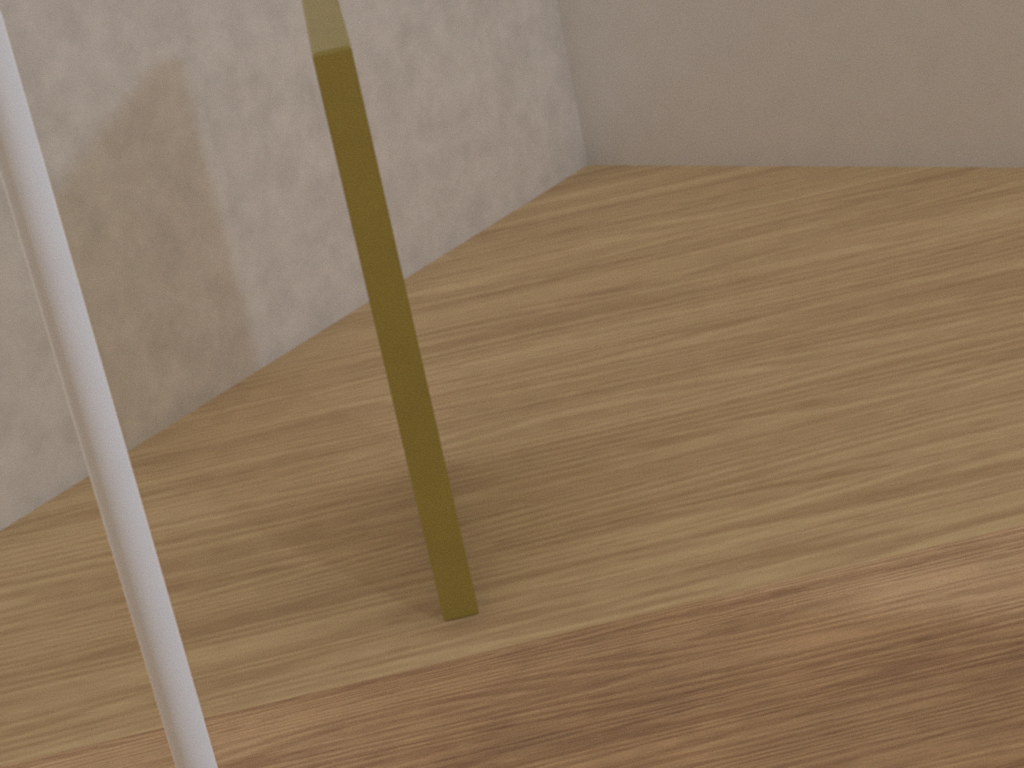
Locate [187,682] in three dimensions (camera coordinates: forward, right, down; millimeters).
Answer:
(471, -73, 67)

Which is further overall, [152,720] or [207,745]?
[152,720]

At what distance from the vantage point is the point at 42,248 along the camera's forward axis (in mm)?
431

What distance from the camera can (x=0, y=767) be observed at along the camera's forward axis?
780mm

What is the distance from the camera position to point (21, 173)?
16.72 inches

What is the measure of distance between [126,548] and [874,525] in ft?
7.78

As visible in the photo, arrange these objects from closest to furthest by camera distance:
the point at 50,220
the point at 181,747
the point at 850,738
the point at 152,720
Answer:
the point at 50,220
the point at 181,747
the point at 850,738
the point at 152,720

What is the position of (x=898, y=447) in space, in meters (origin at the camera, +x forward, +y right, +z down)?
(2.959, 0.543, 0.089)

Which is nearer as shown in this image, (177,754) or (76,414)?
(76,414)

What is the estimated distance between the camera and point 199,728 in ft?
1.56

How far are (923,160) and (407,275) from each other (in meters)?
1.03

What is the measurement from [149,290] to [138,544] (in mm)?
3131

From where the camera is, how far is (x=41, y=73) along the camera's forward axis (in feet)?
10.88

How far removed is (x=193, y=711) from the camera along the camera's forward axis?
1.552 feet

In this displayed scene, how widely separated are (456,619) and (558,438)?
549mm

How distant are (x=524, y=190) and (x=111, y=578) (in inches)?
63.18

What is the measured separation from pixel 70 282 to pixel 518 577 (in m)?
2.40

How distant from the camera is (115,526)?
454mm

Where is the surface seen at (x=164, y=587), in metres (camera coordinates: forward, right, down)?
(0.464, -0.077, 0.045)

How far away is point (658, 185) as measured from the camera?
4325 mm

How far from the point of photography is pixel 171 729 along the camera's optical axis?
18.63 inches

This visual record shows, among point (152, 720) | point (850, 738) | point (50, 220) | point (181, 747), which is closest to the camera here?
point (50, 220)
